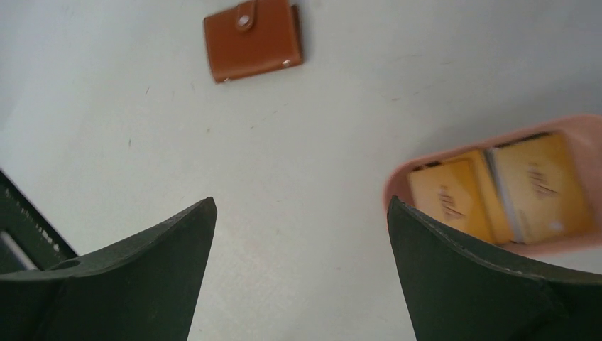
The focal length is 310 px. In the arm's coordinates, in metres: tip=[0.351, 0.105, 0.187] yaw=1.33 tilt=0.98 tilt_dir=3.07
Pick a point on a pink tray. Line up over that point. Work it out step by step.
Pink tray: at (580, 127)
Where the gripper would land: (344, 197)
Offset right in the picture ≈ 0.196 m
Offset up in the picture ≈ 0.057 m
Picture right, in the arm's axes = (cos(yaw), sin(yaw)) = (cos(1.33), sin(1.33)) = (0.238, 0.971)
Picture up, in the arm's axes = (-sin(yaw), cos(yaw)) = (-0.971, 0.238)
Move = offset right * picture right + offset up * picture up = 0.196 * (0.238, 0.971) + 0.057 * (-0.971, 0.238) = (-0.009, 0.204) m
New position = tip + move = (0.351, 0.105) + (-0.009, 0.204) = (0.342, 0.309) m
Distance to move = sqrt((-0.009)^2 + 0.204^2) = 0.204 m
Lined up already (within 0.02 m)? 0.204 >= 0.02, so no
